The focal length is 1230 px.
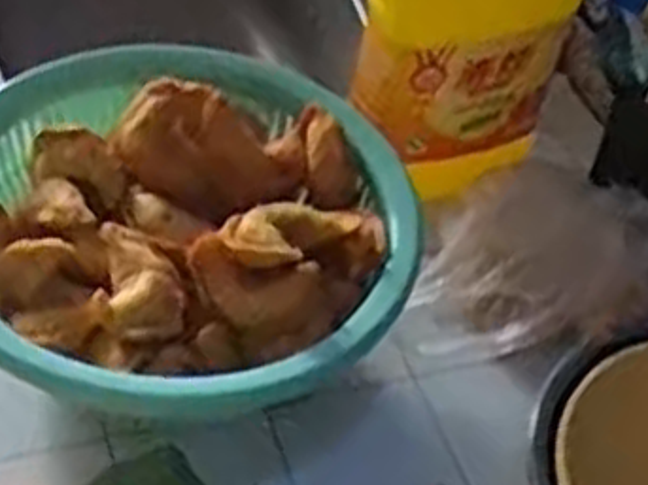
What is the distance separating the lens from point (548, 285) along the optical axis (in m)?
0.756

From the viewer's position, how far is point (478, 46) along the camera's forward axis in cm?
80.9

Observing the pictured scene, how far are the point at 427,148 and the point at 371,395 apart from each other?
177 millimetres

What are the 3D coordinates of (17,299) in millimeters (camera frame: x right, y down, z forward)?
(-173, 32, 684)

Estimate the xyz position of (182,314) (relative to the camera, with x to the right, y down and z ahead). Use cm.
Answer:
(-7.9, 4.0, 68.7)

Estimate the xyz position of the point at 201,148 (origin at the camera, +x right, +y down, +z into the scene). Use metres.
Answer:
(-0.076, -0.059, 0.759)

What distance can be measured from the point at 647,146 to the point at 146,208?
324 mm

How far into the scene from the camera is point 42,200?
2.368ft

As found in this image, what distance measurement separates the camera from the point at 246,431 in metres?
0.752

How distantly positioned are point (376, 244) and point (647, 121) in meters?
0.224

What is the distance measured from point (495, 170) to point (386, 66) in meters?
0.105

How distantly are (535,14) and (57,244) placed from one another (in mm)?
340

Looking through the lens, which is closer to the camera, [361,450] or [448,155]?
[361,450]

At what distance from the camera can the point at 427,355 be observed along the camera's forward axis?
0.777m

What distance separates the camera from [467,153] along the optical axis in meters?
0.852

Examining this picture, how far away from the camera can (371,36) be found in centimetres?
80.3

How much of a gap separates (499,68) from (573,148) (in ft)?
0.477

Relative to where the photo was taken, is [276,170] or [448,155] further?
[448,155]

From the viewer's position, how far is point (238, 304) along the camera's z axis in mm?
672

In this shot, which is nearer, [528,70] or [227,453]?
[227,453]

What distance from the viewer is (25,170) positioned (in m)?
0.773
